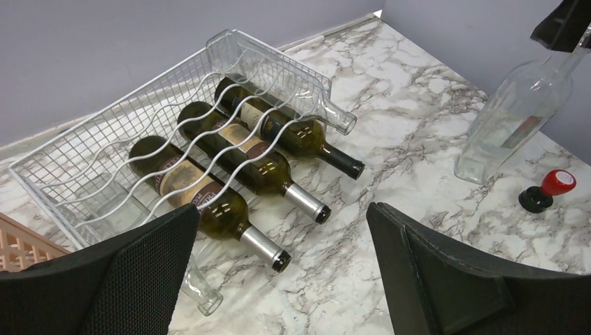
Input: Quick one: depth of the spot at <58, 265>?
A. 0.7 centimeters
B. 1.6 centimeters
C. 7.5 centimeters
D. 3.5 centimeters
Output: C.
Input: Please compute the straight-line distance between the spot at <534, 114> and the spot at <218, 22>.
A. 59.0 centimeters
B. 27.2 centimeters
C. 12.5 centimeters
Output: A.
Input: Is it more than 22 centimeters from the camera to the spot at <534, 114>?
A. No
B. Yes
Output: B.
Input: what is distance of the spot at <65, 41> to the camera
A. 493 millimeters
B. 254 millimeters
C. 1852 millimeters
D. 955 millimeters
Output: A.
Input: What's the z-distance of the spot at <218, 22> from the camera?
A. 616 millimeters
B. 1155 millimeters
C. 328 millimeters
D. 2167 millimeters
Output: A.
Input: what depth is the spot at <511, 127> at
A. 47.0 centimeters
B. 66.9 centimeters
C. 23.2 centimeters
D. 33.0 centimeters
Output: A.
